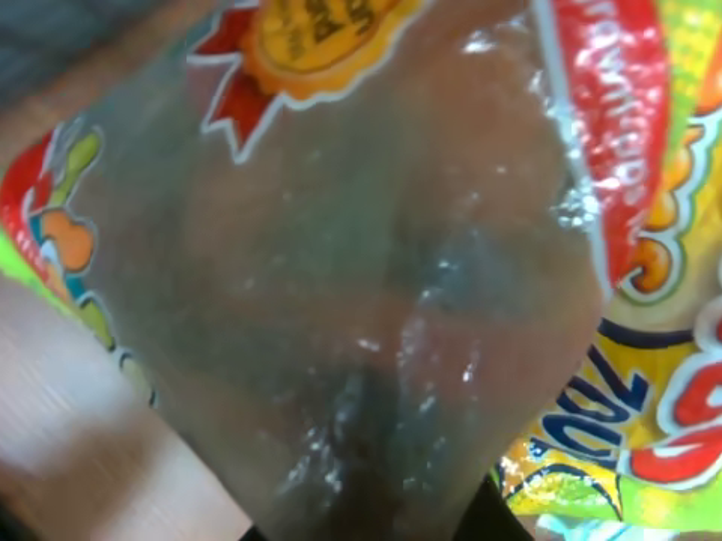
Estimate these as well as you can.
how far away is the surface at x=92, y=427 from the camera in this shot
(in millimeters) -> That's 341 mm.
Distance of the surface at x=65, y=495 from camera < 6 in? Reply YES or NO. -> NO
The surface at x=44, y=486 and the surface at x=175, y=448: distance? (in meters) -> Estimated: 0.093 m.
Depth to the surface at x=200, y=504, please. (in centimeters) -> Roughly 35.6 cm from the viewpoint.
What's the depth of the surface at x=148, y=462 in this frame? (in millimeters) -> 348 mm from the camera.
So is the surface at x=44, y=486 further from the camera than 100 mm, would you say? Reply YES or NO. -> YES
